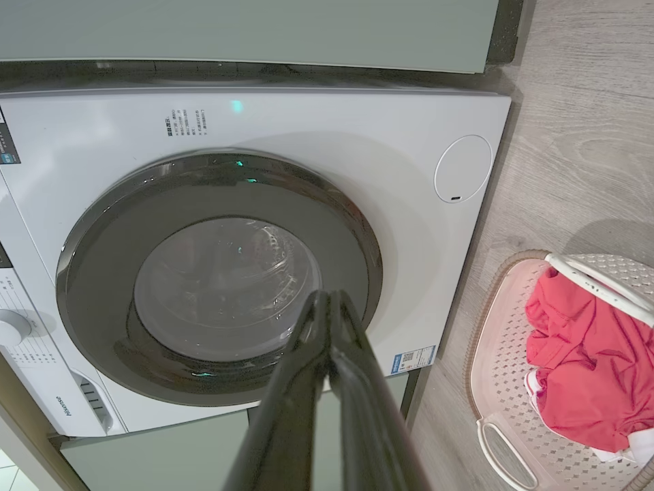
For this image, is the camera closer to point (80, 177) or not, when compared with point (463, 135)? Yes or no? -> Yes.
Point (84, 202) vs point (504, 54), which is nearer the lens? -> Point (84, 202).
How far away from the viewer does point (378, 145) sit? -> 50 centimeters.
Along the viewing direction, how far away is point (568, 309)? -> 39 centimeters.
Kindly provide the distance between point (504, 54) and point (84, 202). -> 65 centimeters.
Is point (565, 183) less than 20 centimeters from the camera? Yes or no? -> No.
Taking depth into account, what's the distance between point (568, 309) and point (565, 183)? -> 20 centimeters.
